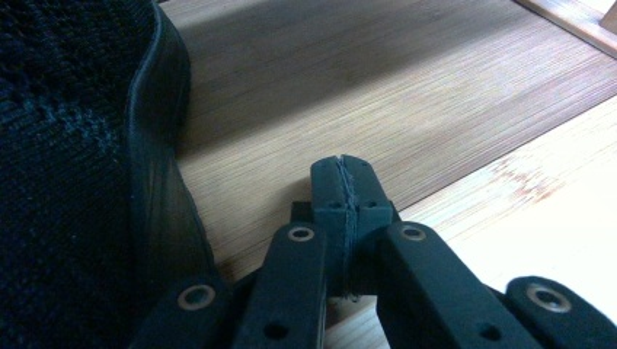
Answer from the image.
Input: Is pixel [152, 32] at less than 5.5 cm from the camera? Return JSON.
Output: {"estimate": false}
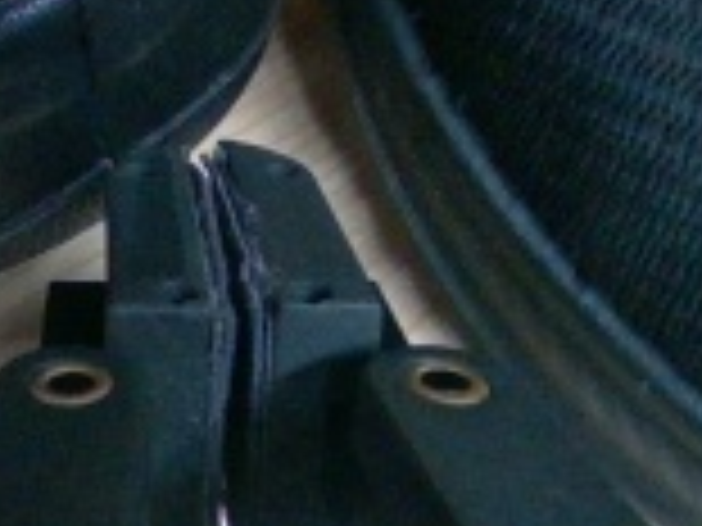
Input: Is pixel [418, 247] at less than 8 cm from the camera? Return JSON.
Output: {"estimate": false}
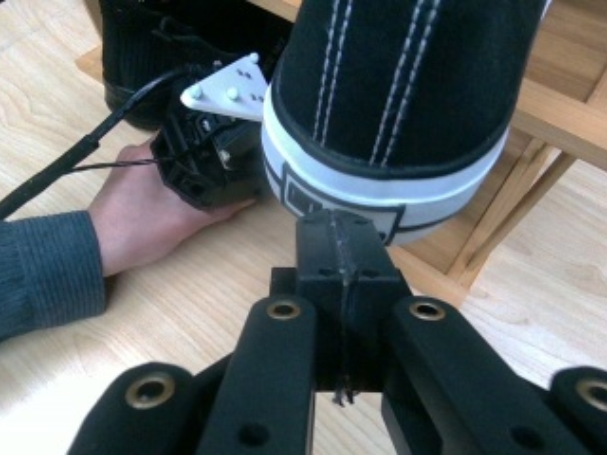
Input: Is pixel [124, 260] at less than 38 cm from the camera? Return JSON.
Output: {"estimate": true}
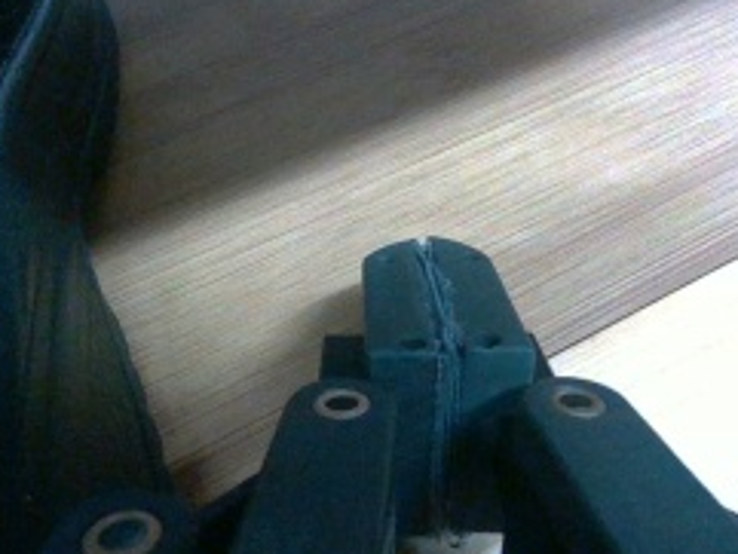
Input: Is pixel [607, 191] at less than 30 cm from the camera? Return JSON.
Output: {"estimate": true}
